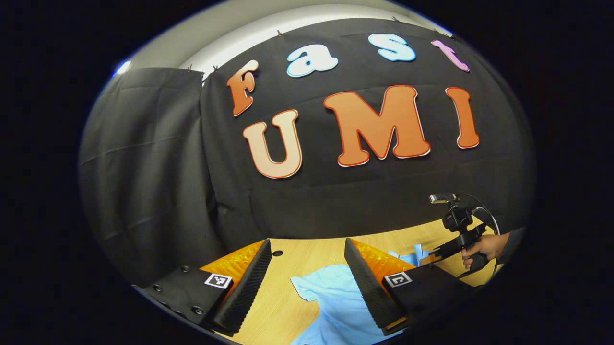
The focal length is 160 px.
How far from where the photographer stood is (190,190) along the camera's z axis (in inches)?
29.61

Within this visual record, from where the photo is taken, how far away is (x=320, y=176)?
64.6 cm

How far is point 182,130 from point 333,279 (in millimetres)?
1232

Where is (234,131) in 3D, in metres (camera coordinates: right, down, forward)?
(-0.415, -0.292, 0.790)

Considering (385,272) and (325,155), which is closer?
(385,272)

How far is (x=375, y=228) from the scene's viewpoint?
62.3cm

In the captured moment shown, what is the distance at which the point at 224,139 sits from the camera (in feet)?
2.694

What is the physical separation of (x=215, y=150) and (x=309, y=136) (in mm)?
614

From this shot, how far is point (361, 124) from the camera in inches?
20.63

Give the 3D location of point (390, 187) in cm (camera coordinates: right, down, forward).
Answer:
(34.0, 5.2, 55.2)

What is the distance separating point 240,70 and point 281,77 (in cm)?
35.0

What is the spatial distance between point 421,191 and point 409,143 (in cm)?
23.5

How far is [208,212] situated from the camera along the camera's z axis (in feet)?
2.569

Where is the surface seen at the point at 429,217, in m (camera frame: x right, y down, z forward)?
(0.577, 0.224, 0.521)

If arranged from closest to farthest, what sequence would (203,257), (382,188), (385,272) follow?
(385,272)
(382,188)
(203,257)

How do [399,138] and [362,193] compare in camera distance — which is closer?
[399,138]

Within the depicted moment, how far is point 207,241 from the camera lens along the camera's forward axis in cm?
72.5

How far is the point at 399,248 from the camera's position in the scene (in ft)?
1.511

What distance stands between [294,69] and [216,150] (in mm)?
691

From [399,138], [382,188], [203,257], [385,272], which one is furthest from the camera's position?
[203,257]

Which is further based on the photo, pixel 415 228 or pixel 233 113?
pixel 233 113

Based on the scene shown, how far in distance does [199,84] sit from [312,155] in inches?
46.69

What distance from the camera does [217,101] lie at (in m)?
0.797
